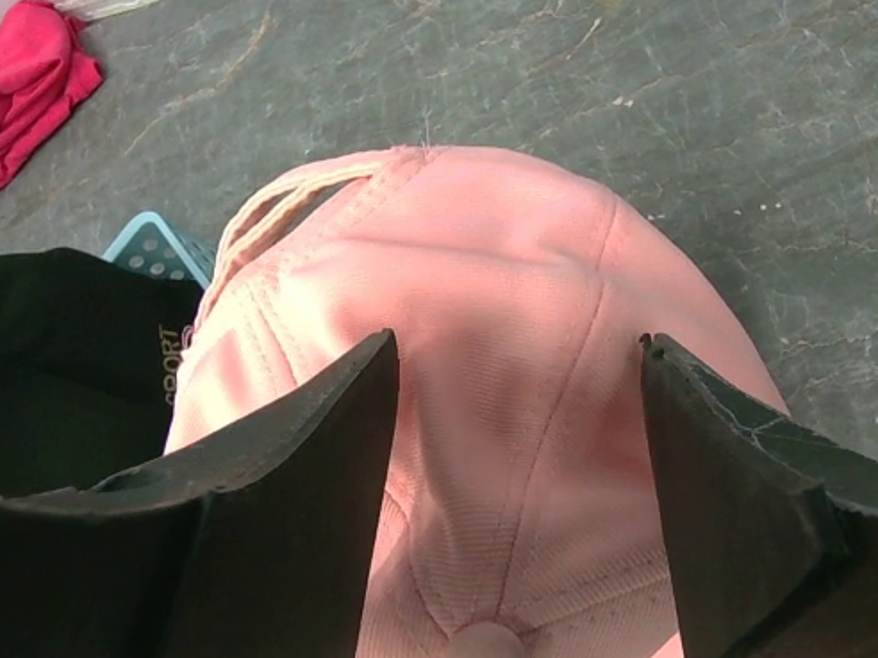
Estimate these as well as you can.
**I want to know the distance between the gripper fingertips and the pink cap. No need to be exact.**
2 cm.

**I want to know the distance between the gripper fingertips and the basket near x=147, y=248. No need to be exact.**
39 cm.

